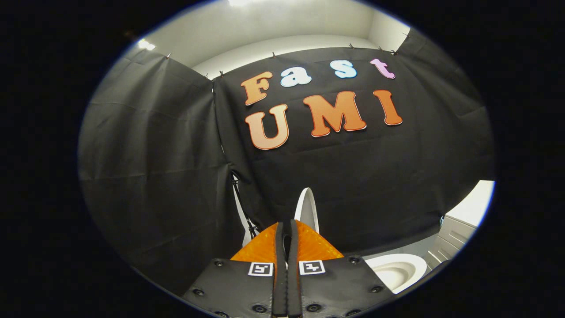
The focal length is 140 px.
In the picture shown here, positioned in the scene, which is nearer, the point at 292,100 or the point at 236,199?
the point at 292,100

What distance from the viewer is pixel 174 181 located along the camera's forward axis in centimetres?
61.0

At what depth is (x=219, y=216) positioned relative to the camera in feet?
2.831

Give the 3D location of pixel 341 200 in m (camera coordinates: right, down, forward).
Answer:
(0.370, 0.276, 0.909)

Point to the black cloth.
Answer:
(154, 154)

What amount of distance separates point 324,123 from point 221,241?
114.9 cm

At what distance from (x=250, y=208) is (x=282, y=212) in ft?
0.964

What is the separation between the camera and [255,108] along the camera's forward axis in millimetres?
1023

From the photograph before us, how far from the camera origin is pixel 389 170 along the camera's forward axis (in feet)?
2.630

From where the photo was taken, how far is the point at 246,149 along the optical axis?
112.3cm

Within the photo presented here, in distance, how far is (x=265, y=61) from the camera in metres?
0.978

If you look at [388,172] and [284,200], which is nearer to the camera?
[388,172]

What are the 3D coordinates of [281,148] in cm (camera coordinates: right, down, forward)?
(-3.6, -13.0, 100.7)

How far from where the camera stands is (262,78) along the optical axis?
0.992 metres

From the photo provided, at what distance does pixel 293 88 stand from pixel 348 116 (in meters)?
0.459

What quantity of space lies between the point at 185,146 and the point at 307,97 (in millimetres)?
901

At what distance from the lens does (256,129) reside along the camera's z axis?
3.410ft
